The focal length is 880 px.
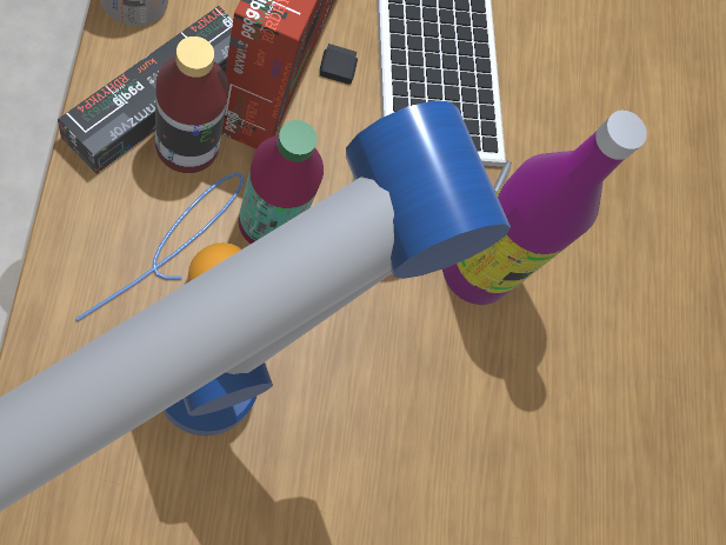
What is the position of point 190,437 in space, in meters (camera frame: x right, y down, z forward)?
(-0.152, 0.145, 0.772)

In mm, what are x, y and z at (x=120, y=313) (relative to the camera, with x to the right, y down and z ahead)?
(-218, 37, 793)

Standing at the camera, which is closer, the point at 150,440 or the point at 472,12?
the point at 150,440

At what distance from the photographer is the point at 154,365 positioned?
442mm

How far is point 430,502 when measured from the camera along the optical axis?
0.802m

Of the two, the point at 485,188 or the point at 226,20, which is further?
the point at 226,20

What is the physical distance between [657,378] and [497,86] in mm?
349

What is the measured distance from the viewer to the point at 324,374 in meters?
0.817

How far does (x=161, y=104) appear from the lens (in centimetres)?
75.0

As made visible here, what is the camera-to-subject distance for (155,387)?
1.460ft

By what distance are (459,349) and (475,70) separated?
30.8 centimetres

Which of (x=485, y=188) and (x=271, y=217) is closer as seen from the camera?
(x=485, y=188)

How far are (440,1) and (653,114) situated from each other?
27.5 cm

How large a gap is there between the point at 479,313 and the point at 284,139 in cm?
29.5

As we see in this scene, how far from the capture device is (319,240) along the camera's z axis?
448 mm

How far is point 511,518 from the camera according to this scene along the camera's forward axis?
0.814m

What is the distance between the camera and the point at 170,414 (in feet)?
2.440
